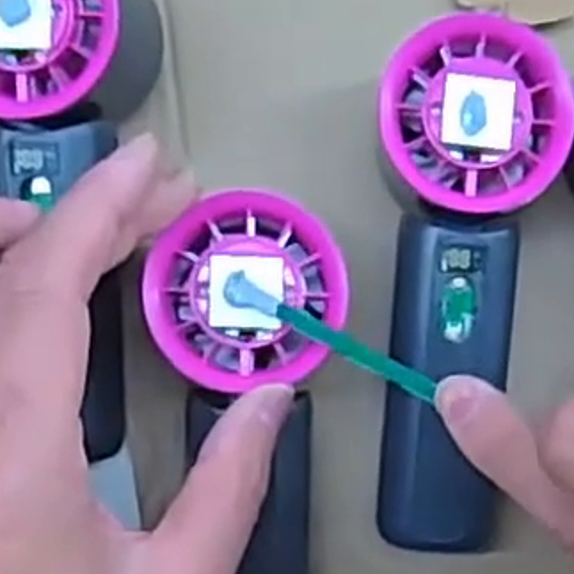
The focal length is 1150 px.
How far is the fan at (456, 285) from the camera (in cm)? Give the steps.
Edge pixels: (474, 12), (474, 555)
Actual size ≈ 16.8 cm
Size in the image = 555 - 12 = 543 px
Distance from the camera = focal length * actual size / size in the image = 1150 * 16.8 / 543 = 35.6 cm
